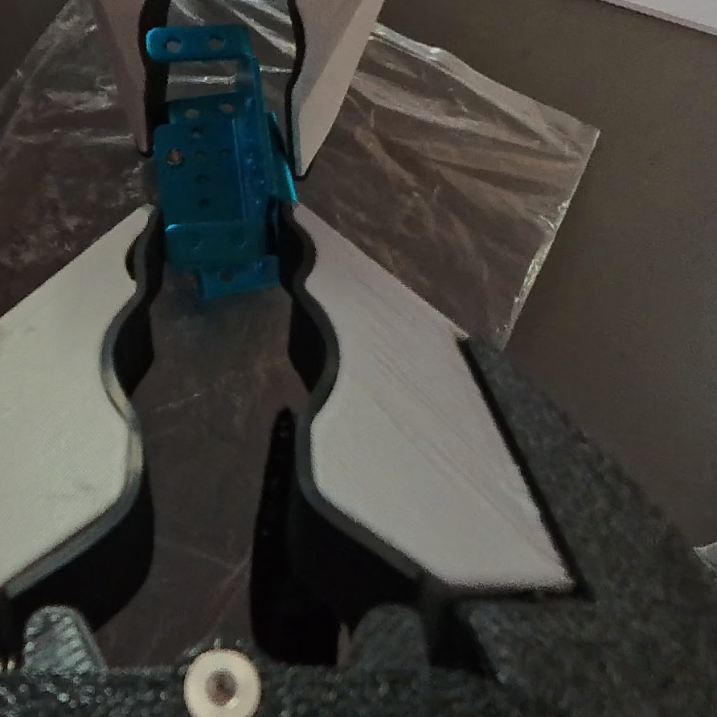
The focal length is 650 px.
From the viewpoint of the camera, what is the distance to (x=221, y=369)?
18.7 cm

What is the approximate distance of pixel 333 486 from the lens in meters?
0.08

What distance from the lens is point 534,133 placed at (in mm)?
225

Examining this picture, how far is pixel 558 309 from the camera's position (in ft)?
0.71

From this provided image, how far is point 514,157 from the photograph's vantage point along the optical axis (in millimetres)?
222

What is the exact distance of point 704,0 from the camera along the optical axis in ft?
0.82
